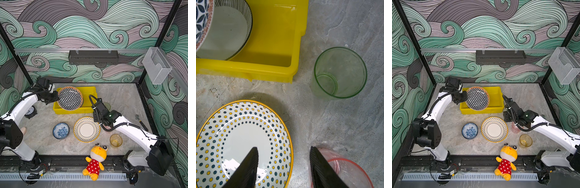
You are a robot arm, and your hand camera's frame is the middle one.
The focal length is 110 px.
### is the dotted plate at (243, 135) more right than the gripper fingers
No.

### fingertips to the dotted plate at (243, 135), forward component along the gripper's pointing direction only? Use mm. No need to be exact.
About 114 millimetres, forward only.

